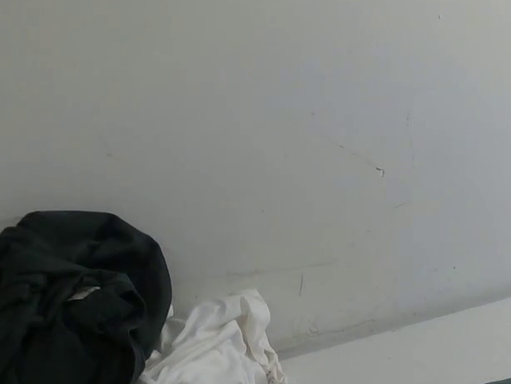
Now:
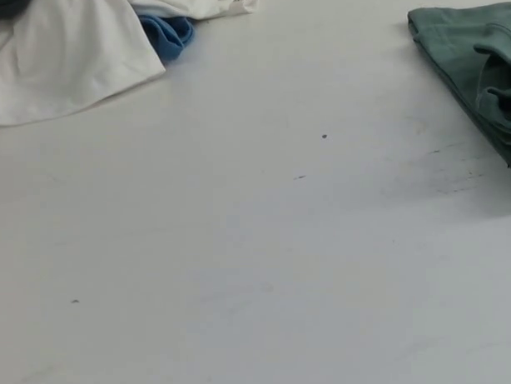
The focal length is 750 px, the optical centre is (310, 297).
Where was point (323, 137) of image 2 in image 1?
out of view
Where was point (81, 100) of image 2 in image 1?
out of view
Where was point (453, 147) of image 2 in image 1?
out of view
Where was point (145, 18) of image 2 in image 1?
out of view
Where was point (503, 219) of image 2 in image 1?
out of view
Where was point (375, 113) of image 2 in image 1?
out of view
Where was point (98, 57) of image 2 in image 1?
out of view
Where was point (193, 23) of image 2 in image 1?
out of view
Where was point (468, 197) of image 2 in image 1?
out of view
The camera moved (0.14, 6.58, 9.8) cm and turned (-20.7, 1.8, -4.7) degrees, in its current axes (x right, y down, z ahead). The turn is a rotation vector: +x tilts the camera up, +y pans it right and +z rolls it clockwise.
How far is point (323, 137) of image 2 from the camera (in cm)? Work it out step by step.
Same point in image 1: out of view, so can't triangulate
Estimated depth ≈ 45.6 cm
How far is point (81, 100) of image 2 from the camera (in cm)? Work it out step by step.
Same point in image 1: out of view, so can't triangulate
Estimated depth ≈ 52.3 cm
